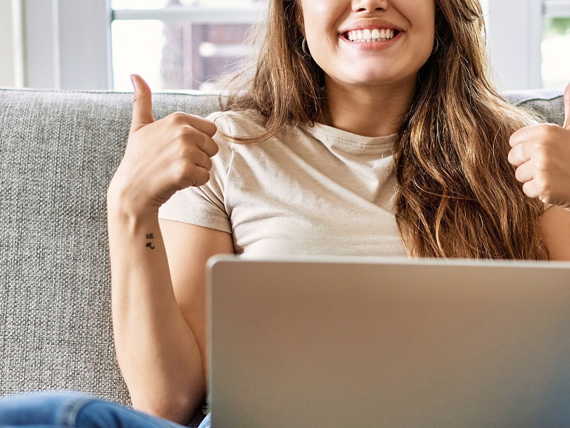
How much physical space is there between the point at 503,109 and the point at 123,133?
0.48 metres

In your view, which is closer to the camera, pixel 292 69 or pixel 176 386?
pixel 176 386

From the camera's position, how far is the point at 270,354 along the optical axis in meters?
0.83

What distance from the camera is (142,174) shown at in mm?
1147

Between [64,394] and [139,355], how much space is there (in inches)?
11.0

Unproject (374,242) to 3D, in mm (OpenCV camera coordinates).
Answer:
(103, 33, 1275)

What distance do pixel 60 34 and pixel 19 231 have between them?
2.40 ft

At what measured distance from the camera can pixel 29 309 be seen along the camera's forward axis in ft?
4.26

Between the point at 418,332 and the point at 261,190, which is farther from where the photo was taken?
the point at 261,190

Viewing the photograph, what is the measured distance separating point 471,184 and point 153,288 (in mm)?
398

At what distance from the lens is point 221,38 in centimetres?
203

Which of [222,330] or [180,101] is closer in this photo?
[222,330]

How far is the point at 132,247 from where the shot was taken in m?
1.18

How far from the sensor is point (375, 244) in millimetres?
1273

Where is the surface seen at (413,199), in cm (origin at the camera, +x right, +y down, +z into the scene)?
(15, -2, 130)

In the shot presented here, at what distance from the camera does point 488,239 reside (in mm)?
1292

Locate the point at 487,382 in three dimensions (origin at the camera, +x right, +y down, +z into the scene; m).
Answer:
(0.15, 0.13, 0.85)

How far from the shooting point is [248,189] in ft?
4.34

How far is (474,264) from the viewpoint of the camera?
79cm

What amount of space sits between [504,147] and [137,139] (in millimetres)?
474

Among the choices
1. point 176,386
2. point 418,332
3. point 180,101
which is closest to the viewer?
point 418,332

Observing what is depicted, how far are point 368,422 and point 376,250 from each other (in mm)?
429

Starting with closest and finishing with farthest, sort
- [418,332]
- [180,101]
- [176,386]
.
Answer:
1. [418,332]
2. [176,386]
3. [180,101]
